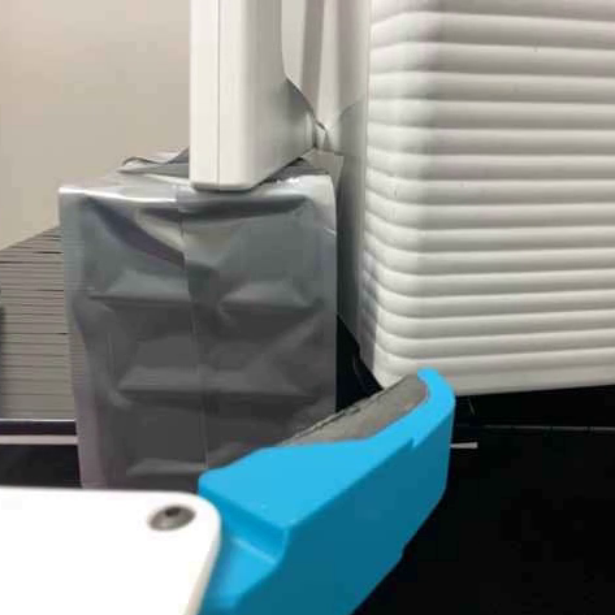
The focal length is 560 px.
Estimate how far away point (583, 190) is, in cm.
18.6
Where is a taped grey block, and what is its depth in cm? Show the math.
Pixel: (200, 324)
Edge pixels: (71, 329), (336, 319)
Apparent size = √((336 − 71)² + (329 − 319)²) = 265 px
True size ≈ 9.1 cm
Distance from the camera = focal length × true size ÷ apparent size = 560 × 9.1 ÷ 265 = 19.2 cm
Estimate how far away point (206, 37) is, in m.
0.170
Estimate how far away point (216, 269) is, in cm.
19.2
